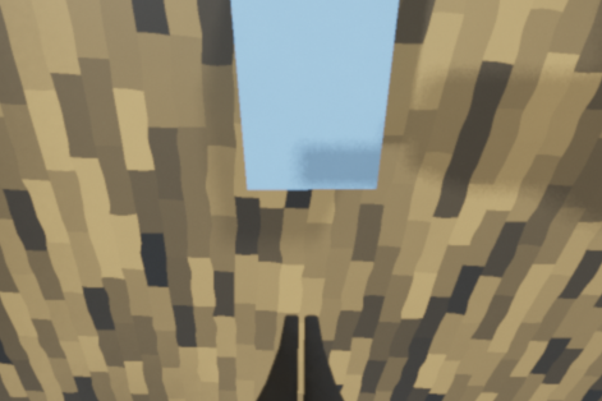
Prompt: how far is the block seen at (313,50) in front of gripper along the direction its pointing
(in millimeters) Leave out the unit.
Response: 101

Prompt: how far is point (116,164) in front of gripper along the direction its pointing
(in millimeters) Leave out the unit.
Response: 151

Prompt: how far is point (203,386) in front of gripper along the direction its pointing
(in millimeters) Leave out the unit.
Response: 162

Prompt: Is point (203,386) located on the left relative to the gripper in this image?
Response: Yes

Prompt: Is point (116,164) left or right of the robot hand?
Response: left

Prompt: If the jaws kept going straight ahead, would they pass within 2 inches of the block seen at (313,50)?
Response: Yes

